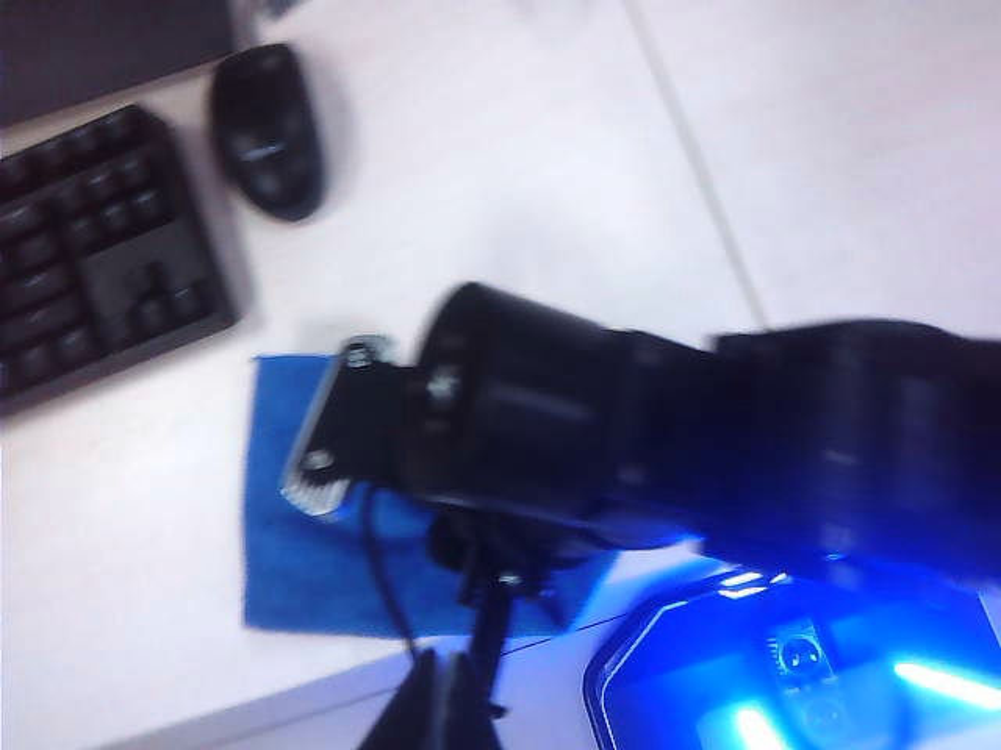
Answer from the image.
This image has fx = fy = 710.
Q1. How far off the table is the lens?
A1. 0.391 m

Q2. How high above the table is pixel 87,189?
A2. 0.040 m

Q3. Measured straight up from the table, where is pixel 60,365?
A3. 0.027 m

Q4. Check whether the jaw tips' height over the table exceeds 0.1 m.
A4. Yes

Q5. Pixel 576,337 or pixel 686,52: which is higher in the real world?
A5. Pixel 576,337

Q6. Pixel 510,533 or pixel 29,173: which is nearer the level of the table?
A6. Pixel 29,173

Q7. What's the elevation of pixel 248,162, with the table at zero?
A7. 0.032 m

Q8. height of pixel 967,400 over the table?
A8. 0.232 m

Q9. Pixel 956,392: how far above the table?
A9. 0.231 m

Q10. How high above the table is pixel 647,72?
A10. 0.000 m

